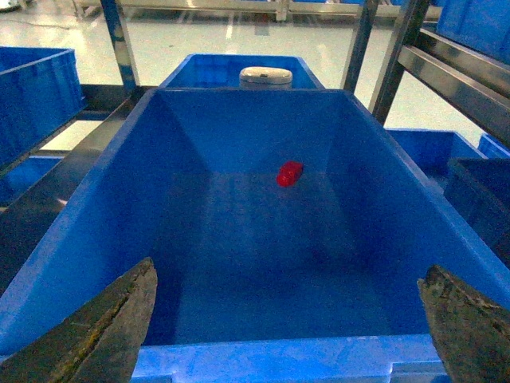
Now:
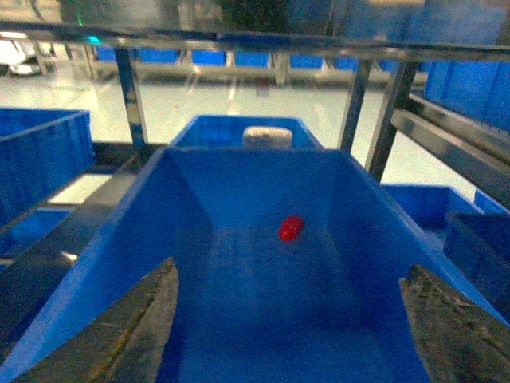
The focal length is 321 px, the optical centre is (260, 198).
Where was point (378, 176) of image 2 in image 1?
[382, 120]
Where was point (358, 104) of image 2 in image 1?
[365, 39]
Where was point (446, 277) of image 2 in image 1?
[447, 223]
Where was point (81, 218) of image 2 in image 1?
[72, 164]
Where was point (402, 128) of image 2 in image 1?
[410, 67]
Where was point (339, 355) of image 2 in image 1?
[334, 297]
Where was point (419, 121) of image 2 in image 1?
[429, 59]
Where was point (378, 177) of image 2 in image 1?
[381, 120]
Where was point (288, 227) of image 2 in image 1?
[286, 172]
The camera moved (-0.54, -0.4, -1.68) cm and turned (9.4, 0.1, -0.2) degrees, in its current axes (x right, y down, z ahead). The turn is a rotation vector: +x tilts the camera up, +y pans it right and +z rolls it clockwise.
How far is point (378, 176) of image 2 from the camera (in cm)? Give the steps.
In image 1: (382, 120)
Lens distortion: small
Without the rotation = (382, 120) rotated by (-9.4, -0.1, 0.2) degrees = (378, 175)
Disparity in y = 175 - 176 = -1 px, too small to triangulate
Estimated depth ≈ 104.2 cm
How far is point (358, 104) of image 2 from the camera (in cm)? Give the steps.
In image 1: (365, 39)
Lens distortion: small
Without the rotation = (365, 39) rotated by (-9.4, -0.1, 0.2) degrees = (358, 101)
Disparity in y = 101 - 104 = -3 px, too small to triangulate
Estimated depth ≈ 97.2 cm
